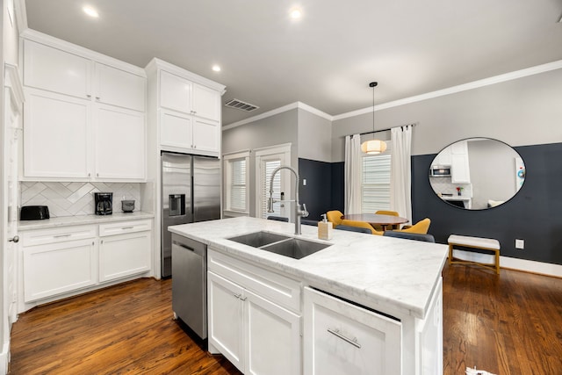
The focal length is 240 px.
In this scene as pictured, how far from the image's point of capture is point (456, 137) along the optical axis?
404cm

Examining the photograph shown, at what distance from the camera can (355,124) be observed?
5246 millimetres

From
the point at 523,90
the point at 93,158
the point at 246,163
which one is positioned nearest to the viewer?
the point at 93,158

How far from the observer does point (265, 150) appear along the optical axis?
17.5 feet

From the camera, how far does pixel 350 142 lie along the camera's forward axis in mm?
5199

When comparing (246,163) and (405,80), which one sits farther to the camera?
(246,163)

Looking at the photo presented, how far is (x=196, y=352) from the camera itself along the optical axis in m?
1.82

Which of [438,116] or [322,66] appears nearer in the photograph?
[322,66]

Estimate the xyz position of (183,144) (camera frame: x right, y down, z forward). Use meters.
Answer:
(-1.44, -0.64, 3.49)

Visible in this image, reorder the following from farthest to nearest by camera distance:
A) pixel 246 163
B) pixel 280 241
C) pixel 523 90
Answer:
pixel 246 163 > pixel 523 90 > pixel 280 241

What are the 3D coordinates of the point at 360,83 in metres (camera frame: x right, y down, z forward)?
(1.33, -1.74, 3.94)

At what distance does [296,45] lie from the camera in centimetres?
291

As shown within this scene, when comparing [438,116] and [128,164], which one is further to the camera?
[438,116]

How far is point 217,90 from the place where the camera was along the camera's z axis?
3945 millimetres

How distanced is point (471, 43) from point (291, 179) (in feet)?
10.6

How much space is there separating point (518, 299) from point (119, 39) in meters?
5.46

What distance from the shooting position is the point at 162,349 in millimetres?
1844

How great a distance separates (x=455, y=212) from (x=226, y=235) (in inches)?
160

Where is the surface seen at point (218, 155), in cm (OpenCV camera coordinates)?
(-105, -54, 394)

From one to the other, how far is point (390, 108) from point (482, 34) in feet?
6.83

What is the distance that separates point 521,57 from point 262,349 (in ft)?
15.2

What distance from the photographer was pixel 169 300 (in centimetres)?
265

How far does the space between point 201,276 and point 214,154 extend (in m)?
2.50
